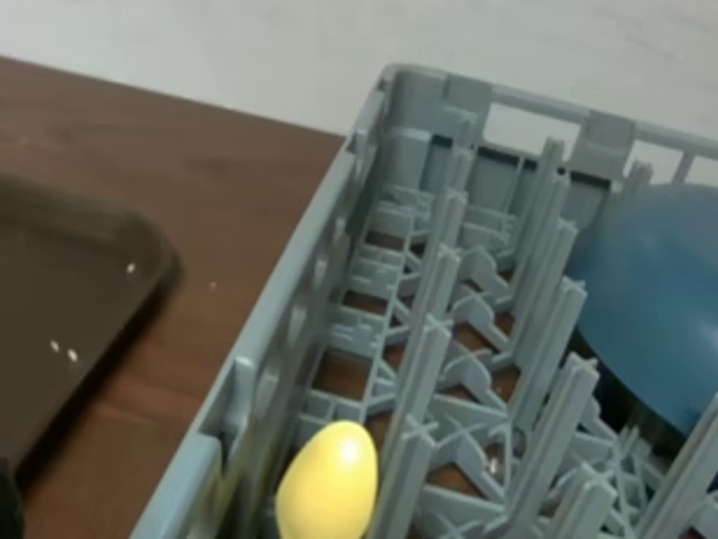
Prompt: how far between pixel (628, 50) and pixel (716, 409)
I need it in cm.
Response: Looks like 37.2 cm.

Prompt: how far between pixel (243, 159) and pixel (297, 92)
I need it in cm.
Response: Looks like 8.9 cm.

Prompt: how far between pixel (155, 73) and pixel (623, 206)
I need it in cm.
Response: Looks like 39.9 cm.

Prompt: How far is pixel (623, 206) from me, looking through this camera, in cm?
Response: That's 36.8 cm.

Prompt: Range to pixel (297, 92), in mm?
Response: It's 600 mm away.

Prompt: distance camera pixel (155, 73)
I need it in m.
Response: It's 0.606 m away.

